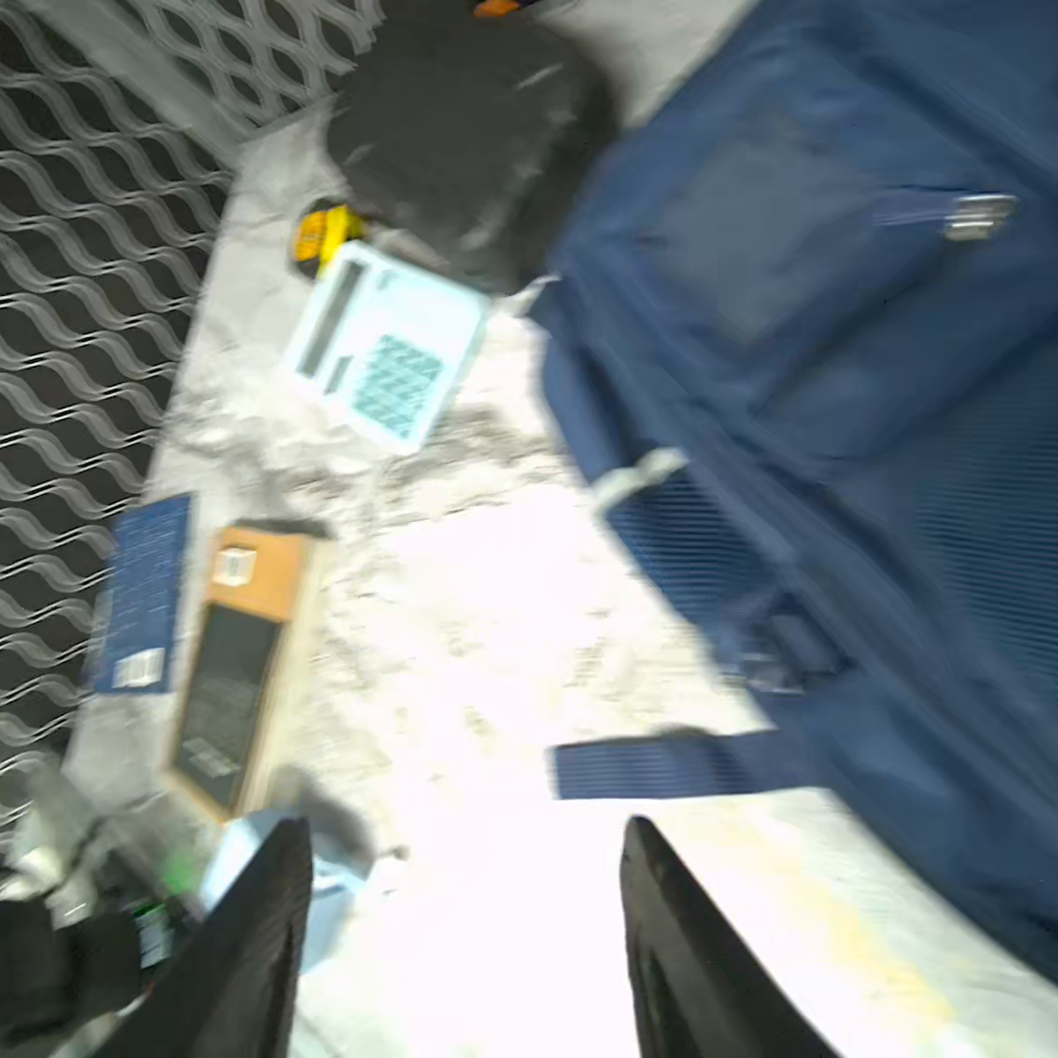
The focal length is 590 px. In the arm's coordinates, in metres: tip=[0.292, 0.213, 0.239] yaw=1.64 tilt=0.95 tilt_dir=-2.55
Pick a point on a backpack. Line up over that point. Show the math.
Backpack: pixel (982, 398)
Where the gripper would land: (749, 778)
Gap right in the picture ≈ 0.102 m
Gap up in the picture ≈ 0.120 m
Picture right, in the arm's axes = (cos(yaw), sin(yaw)) = (cos(1.64), sin(1.64)) = (-0.069, 0.998)
Picture up, in the arm's axes = (-sin(yaw), cos(yaw)) = (-0.998, -0.069)
Move = gap right × picture right + gap up × picture up = 0.102 × (-0.069, 0.998) + 0.120 × (-0.998, -0.069) = (-0.127, 0.094) m
Goal = tip + move = (0.292, 0.213) + (-0.127, 0.094) = (0.165, 0.307) m
Distance to move = √((-0.127)² + 0.094²) = 0.158 m
Already lined up (within 0.02 m)? 0.158 ≥ 0.02, so no
